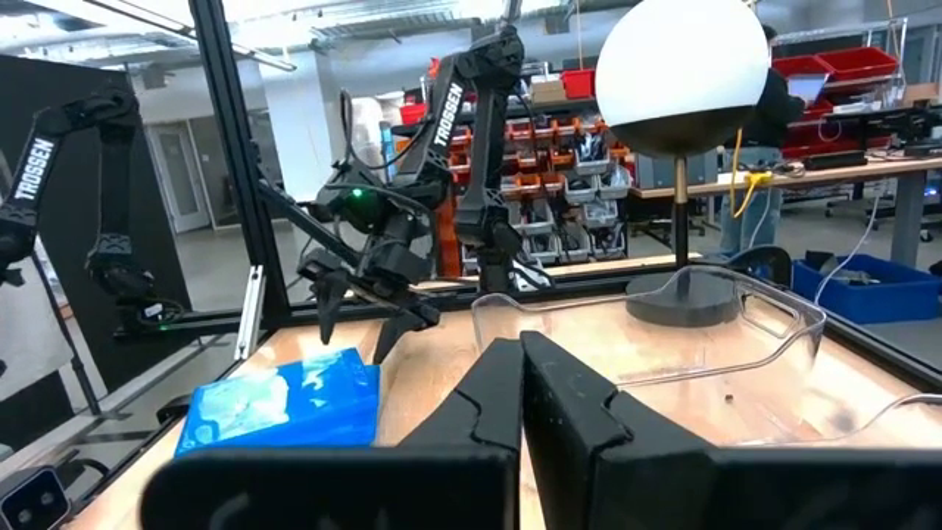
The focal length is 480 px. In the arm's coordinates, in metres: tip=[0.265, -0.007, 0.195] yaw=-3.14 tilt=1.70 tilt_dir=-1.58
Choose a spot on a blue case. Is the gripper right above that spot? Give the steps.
Blue case: at (302, 404)
Spot straight below the gripper: below the image
Offset right in the image ≈ -0.202 m
Offset up in the image ≈ 0.317 m
Image right, in the arm's axes = (cos(yaw), sin(yaw)) = (cos(-3.14), sin(-3.14)) = (-1.000, -0.002)
Image up, in the arm's axes = (-sin(yaw), cos(yaw)) = (0.002, -1.000)
Move = offset right × image right + offset up × image up = -0.202 × (-1.000, -0.002) + 0.317 × (0.002, -1.000) = (0.203, -0.317) m
Target = tip + move = (0.265, -0.007) + (0.203, -0.317) = (0.468, -0.324) m
Distance to move = √(0.203² + (-0.317)²) = 0.376 m
Lined up (within 0.02 m)? 0.376 ≥ 0.02, so no
